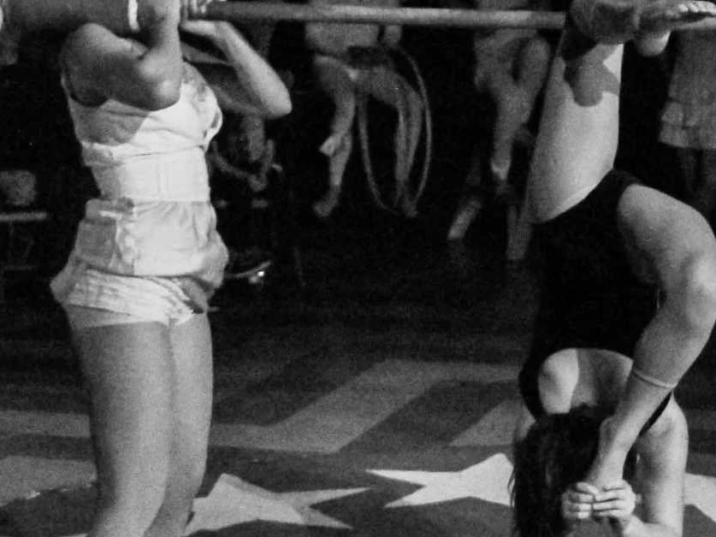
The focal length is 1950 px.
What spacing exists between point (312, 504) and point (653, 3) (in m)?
2.23

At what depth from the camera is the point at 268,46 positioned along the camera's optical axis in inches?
388

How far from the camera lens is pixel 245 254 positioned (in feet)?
26.9

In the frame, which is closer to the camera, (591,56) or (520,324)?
(591,56)

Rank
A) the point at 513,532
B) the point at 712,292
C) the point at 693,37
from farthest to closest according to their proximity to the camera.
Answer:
the point at 693,37
the point at 513,532
the point at 712,292

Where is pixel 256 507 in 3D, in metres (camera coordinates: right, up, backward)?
(-0.26, -0.63, -5.22)

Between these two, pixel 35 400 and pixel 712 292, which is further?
pixel 35 400

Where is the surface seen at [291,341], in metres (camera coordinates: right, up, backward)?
(-0.25, -0.28, -7.51)

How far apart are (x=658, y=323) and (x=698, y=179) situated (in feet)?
21.1

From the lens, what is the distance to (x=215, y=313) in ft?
26.4

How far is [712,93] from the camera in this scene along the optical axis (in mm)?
9426

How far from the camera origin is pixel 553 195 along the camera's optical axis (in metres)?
3.59

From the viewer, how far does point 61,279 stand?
371cm

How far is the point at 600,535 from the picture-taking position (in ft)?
16.0

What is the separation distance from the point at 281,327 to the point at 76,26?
4.23 meters

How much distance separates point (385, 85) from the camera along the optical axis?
381 inches

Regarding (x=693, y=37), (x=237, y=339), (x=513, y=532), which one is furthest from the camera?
(x=693, y=37)

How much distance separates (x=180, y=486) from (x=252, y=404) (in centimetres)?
267

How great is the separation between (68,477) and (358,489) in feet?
2.72

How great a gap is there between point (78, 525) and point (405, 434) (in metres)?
1.27

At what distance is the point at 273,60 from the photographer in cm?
1066

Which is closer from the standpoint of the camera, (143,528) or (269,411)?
(143,528)

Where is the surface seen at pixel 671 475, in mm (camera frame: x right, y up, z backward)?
(624, -416, -3872)
